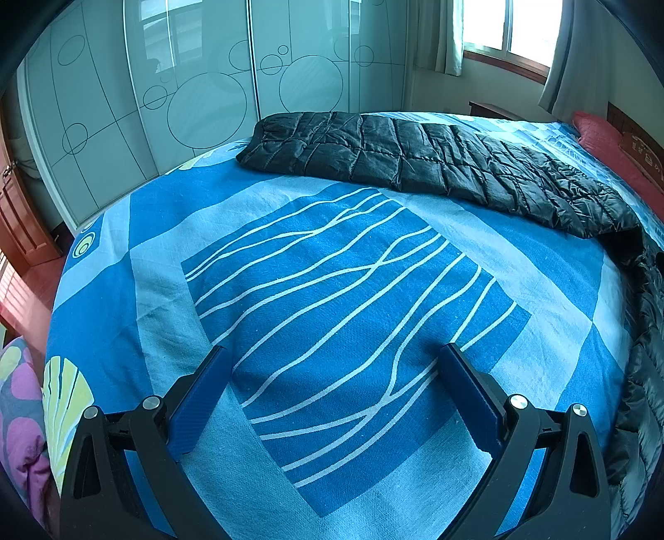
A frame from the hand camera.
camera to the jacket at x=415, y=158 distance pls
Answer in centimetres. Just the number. 19.1
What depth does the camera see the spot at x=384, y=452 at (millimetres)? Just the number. 73
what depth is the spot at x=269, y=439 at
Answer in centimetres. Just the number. 7.6
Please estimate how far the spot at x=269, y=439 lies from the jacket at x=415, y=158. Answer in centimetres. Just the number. 21.6
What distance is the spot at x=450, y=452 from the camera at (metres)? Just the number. 0.071
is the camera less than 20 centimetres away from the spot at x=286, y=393 yes
